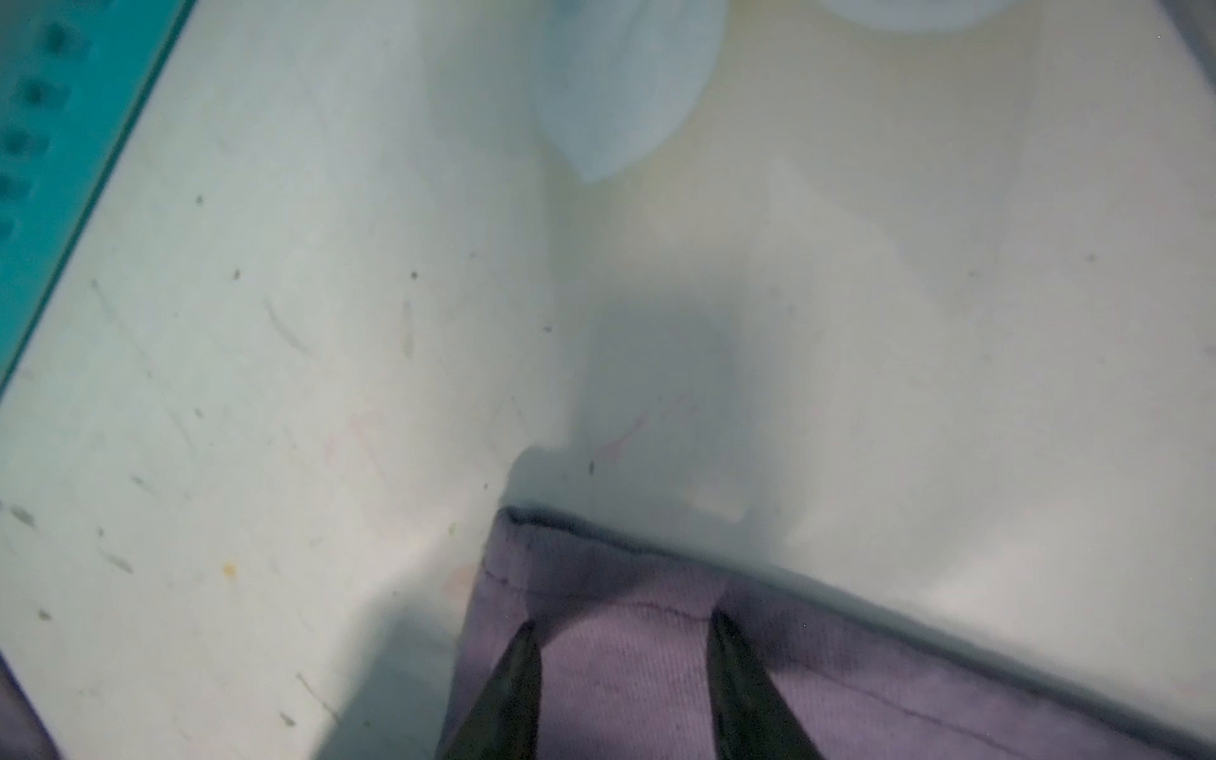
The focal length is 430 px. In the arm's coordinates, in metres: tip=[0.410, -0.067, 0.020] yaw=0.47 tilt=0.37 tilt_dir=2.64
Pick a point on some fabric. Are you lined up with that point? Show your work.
Fabric: at (618, 605)
Where the gripper would land: (618, 616)
Offset right in the picture ≈ 0.000 m
Offset up in the picture ≈ 0.002 m
Picture right, in the arm's axes = (cos(yaw), sin(yaw)) = (cos(0.47), sin(0.47)) = (0.892, 0.453)
Picture up, in the arm's axes = (-sin(yaw), cos(yaw)) = (-0.453, 0.892)
Move = offset right × picture right + offset up × picture up = 0.000 × (0.892, 0.453) + 0.002 × (-0.453, 0.892) = (-0.001, 0.002) m
Goal = tip + move = (0.410, -0.067) + (-0.001, 0.002) = (0.409, -0.065) m
Distance to move = √((-0.001)² + 0.002²) = 0.002 m
Lined up (within 0.02 m)? 0.002 < 0.02, so yes
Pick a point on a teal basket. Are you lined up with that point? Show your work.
Teal basket: at (107, 56)
Where the gripper would land: (618, 616)
Offset right in the picture ≈ -0.097 m
Offset up in the picture ≈ 0.112 m
Picture right, in the arm's axes = (cos(yaw), sin(yaw)) = (cos(0.47), sin(0.47)) = (0.892, 0.453)
Picture up, in the arm's axes = (-sin(yaw), cos(yaw)) = (-0.453, 0.892)
Move = offset right × picture right + offset up × picture up = -0.097 × (0.892, 0.453) + 0.112 × (-0.453, 0.892) = (-0.137, 0.056) m
Goal = tip + move = (0.410, -0.067) + (-0.137, 0.056) = (0.273, -0.011) m
Distance to move = √((-0.137)² + 0.056²) = 0.148 m
Lined up (within 0.02 m)? 0.148 ≥ 0.02, so no
